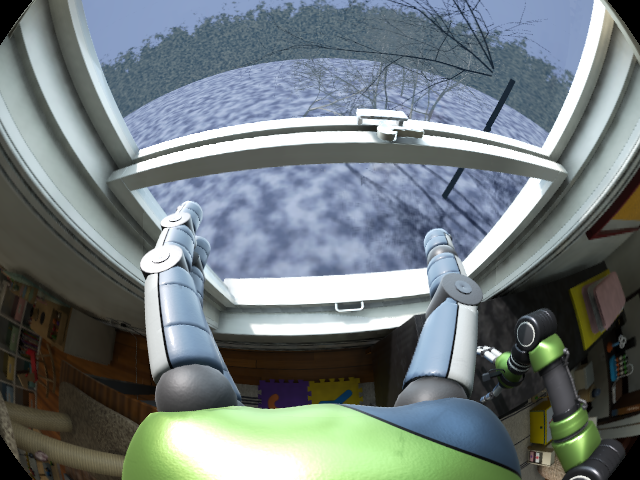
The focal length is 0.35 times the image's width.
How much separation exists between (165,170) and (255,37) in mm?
28692

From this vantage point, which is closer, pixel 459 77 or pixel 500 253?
pixel 500 253

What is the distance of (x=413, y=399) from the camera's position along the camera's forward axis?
44mm

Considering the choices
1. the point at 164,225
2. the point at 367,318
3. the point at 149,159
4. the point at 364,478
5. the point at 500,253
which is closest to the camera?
the point at 364,478

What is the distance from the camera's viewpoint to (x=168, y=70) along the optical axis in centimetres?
1594.7

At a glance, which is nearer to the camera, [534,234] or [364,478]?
[364,478]

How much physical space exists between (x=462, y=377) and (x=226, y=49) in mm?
29290

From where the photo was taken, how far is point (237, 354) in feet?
4.295

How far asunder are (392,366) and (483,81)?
93.192 feet

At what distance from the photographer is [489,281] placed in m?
0.661

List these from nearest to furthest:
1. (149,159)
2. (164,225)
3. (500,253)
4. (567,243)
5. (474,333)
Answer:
(474,333) < (164,225) < (149,159) < (567,243) < (500,253)

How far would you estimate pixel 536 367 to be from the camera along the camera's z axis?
0.220 m

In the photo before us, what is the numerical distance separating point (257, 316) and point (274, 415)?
2.839ft

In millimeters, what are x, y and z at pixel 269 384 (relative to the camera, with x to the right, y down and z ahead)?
(-317, 906, 1191)

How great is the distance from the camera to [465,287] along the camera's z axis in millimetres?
77

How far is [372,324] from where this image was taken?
2.602 ft

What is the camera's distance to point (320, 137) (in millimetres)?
282

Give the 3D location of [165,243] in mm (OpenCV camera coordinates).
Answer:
(-60, 1, 73)

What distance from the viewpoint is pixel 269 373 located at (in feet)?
4.083

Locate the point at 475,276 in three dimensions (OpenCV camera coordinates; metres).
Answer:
(0.594, 0.139, 0.713)

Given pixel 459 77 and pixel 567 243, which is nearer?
pixel 567 243

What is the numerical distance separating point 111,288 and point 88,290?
0.274 meters

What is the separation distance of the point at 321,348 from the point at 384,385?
55.8 centimetres
